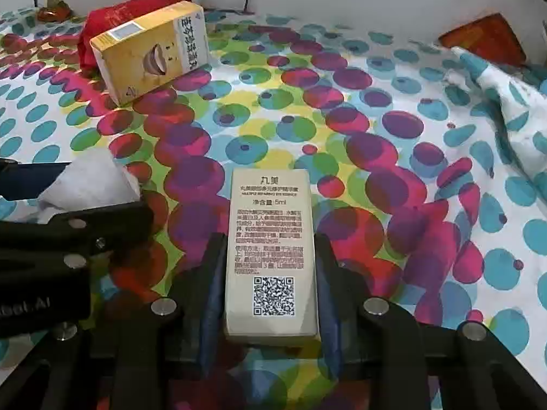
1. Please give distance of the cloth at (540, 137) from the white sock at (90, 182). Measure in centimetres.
25.4 cm.
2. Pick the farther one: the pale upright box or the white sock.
The white sock.
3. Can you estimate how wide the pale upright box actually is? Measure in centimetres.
2.8 cm.
